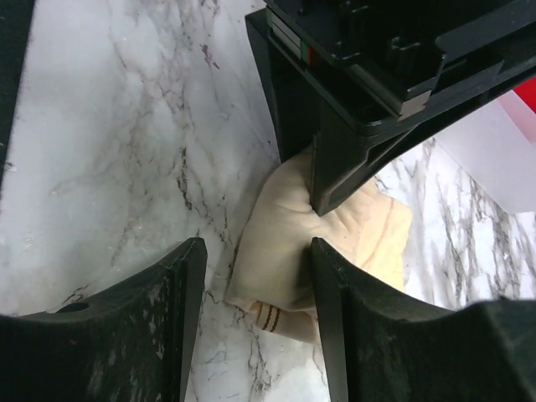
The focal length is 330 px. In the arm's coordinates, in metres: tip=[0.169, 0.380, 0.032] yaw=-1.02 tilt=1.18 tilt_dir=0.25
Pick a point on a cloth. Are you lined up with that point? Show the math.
Cloth: pixel (367, 229)
Where the gripper would land if it went straight down: (256, 246)
Error right in the picture ≈ 0.072 m
Error up in the picture ≈ 0.012 m
Picture right, in the arm's axes = (cos(yaw), sin(yaw)) = (cos(-1.02), sin(-1.02)) = (0.523, -0.852)
Picture up, in the arm's axes = (-sin(yaw), cos(yaw)) = (0.852, 0.523)
Move = error right × picture right + error up × picture up = 0.072 × (0.523, -0.852) + 0.012 × (0.852, 0.523) = (0.048, -0.055) m
New position = tip + move = (0.169, 0.380) + (0.048, -0.055) = (0.217, 0.325) m
Length of the move = √(0.048² + (-0.055)²) = 0.073 m
Lined up (within 0.02 m)? 0.073 ≥ 0.02, so no
